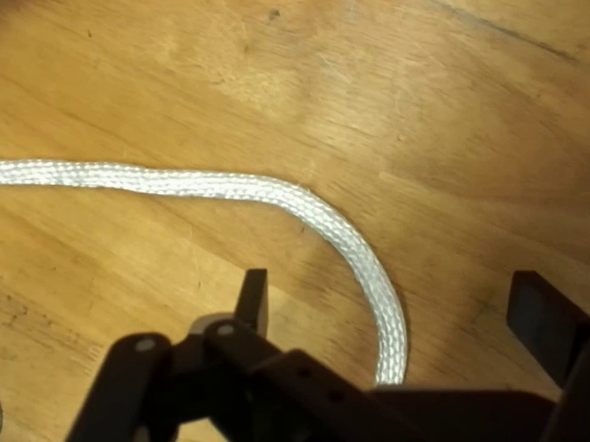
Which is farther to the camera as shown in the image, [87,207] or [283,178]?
[87,207]

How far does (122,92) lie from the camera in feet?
0.79

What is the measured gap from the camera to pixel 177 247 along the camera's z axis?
24.2 cm

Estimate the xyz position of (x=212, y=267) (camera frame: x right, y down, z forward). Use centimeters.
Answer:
(-4.3, 2.5, 23.8)

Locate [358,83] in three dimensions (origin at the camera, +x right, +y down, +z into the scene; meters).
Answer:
(0.030, -0.065, 0.212)

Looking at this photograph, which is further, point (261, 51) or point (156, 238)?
point (156, 238)

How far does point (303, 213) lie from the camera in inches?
8.42

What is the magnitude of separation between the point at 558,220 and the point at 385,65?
105 millimetres

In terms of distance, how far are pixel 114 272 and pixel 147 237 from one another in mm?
29

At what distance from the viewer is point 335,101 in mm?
215

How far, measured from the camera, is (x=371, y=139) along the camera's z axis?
0.699ft

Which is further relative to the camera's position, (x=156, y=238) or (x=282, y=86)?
(x=156, y=238)

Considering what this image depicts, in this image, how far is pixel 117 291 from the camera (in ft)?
0.83

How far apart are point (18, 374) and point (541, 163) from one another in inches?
12.10

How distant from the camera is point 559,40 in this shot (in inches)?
7.47

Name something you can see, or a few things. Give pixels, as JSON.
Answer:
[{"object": "bigger rope", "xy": [278, 191]}]

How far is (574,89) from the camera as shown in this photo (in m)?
0.19

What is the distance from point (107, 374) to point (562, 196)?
0.19 m
